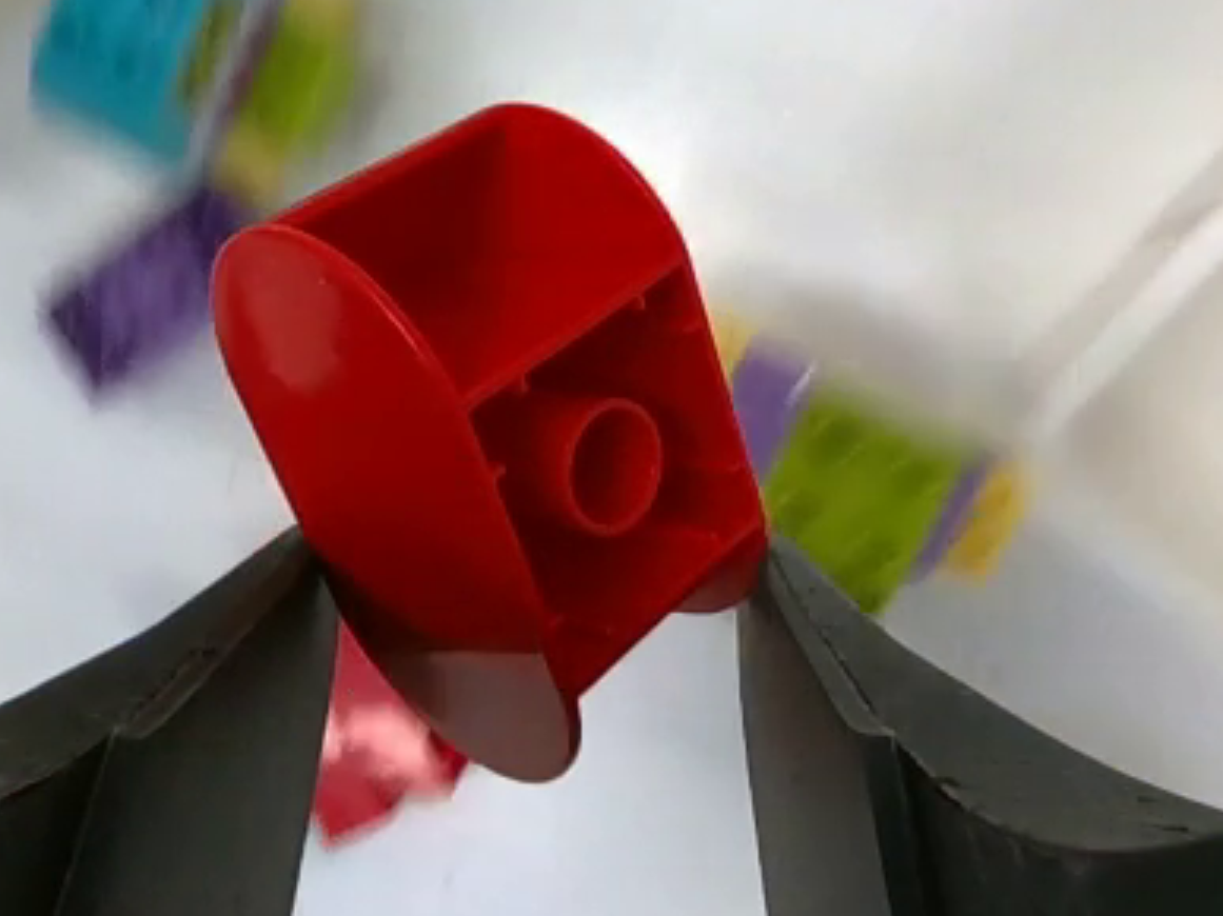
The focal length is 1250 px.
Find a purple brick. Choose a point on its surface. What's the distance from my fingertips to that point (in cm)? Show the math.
Where the fingertips would meet: pixel (535, 561), depth ≈ 14.9 cm
Purple brick: pixel (131, 307), depth ≈ 33.3 cm
Forward = object depth − fingertip depth = 33.3 − 14.9 = 18.4 cm
Right of the fingertips ≈ -11.6 cm
Down from the fingertips ≈ -4.4 cm
Total distance = √(forward² + right² + down²) = √(18.4² + (-11.6)² + (-4.4)²) = 22.2 cm
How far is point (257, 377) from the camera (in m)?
0.122
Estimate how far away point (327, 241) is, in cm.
10.7
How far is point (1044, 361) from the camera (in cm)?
31.4
